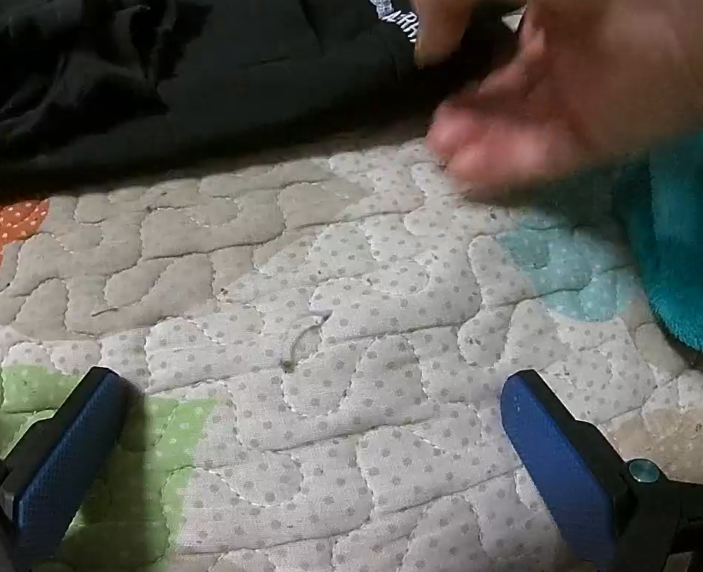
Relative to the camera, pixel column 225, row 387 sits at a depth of 0.11 m.
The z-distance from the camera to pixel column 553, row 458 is 0.08 m.
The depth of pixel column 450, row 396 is 0.11 m.
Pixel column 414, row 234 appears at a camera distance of 0.14 m.
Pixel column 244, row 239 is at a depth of 0.14 m.
